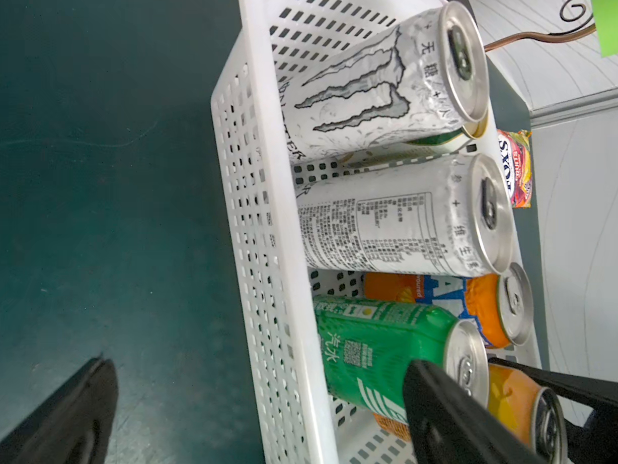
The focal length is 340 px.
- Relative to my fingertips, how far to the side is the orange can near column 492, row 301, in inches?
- Probably 6.1 inches right.
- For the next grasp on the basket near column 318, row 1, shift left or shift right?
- It's right for the basket near column 318, row 1.
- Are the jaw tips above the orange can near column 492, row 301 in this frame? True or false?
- False.
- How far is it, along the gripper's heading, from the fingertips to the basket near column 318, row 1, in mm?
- 157 millimetres ahead.
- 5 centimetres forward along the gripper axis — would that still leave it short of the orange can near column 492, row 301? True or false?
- true
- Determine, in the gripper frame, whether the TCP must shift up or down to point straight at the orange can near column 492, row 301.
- Move the gripper down.
